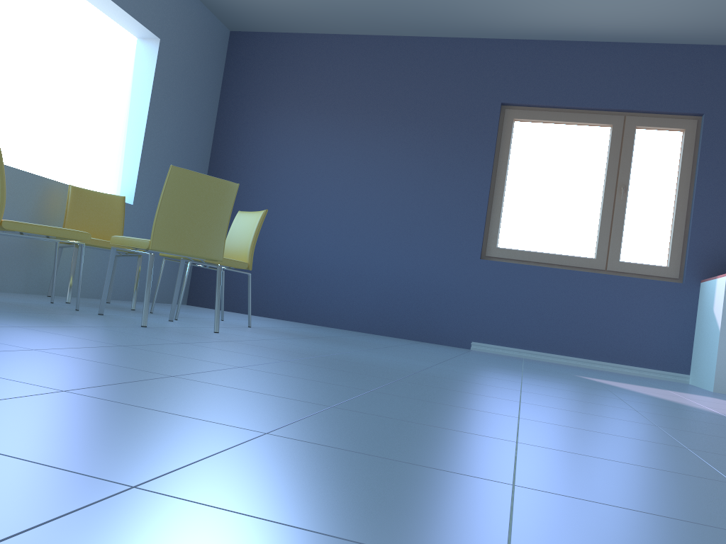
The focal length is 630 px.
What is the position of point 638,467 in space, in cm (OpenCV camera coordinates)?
(51, 36, 117)

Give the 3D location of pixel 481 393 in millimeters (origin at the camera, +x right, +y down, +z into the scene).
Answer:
(377, 388, 2006)

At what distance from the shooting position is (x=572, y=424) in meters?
1.60

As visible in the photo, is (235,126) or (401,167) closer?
(401,167)

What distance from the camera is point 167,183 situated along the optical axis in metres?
2.69

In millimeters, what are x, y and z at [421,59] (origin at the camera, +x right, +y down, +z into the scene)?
(484, -1757, 5202)

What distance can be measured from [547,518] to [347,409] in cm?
63

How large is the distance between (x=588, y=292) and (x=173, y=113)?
3.51 meters

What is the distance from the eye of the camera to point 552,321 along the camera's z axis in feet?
15.6

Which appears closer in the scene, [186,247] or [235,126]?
[186,247]

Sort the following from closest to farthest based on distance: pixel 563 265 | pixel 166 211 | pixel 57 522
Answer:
pixel 57 522, pixel 166 211, pixel 563 265

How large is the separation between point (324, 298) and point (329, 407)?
154 inches

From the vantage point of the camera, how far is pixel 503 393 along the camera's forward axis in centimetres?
210

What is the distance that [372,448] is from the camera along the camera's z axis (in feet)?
3.31

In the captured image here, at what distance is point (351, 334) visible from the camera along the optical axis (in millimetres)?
4547

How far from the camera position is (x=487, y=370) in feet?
9.97

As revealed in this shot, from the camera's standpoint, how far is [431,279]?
5025mm

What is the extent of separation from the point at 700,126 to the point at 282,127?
3310 millimetres

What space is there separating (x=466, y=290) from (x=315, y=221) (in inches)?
54.6

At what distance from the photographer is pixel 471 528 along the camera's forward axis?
691mm

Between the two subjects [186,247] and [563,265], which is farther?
[563,265]

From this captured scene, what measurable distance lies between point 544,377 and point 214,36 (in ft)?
13.5

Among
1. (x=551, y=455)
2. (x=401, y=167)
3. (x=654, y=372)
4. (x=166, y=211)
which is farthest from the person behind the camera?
(x=401, y=167)
